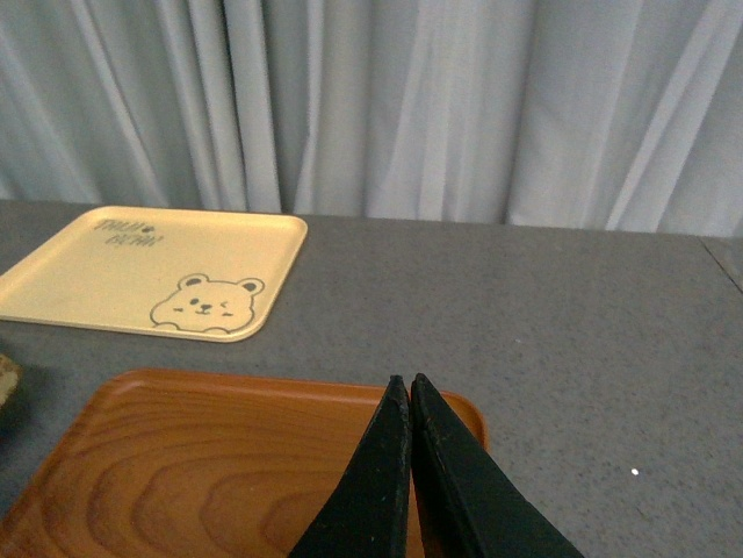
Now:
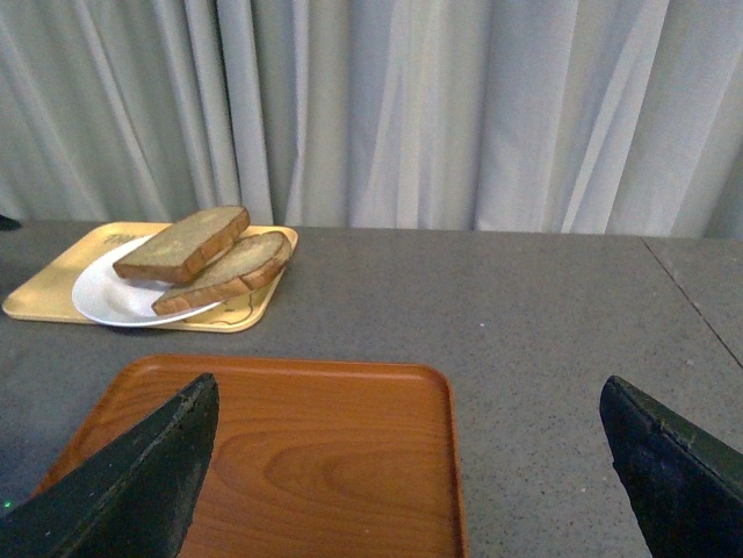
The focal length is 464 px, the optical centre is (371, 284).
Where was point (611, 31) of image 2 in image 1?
out of view
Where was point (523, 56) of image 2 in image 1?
[578, 22]
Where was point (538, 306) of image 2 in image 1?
[582, 319]
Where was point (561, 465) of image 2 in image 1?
[621, 531]
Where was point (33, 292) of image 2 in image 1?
[10, 287]
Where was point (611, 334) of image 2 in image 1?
[671, 356]
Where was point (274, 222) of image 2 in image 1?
[282, 208]
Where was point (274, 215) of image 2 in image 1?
[282, 200]
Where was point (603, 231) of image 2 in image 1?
[654, 229]
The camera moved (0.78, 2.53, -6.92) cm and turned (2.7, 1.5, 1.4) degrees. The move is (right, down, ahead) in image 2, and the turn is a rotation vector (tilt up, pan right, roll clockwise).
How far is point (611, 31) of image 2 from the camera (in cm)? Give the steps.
In image 1: out of view, so can't triangulate
Estimated depth ≈ 50.0 cm
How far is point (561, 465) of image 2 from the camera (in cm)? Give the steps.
In image 1: (621, 531)
Lens distortion: small
Without the rotation = (621, 531) rotated by (-2.7, -1.5, -1.4) degrees = (618, 550)
Parallax in y = 550 - 465 = 85 px
Pixels from centre = 550 - 284 = 266 px
Depth = (focal length · move down - pixels from centre · move ahead) / parallax = (464 · 2.53 - 266 · (-6.92)) / 85 = (1173.92 - (-1840.72)) / 85 = 3014.64 / 85 = 35.5 cm
